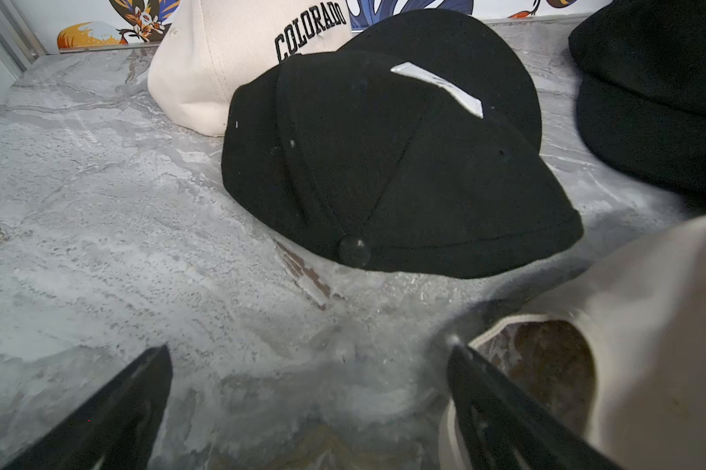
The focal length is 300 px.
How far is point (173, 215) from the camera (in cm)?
20.1
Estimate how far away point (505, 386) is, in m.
0.077
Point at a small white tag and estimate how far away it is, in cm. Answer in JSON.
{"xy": [407, 69], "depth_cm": 15.2}
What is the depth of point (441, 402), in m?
0.132
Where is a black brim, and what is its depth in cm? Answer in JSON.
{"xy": [617, 136], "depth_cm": 22.9}
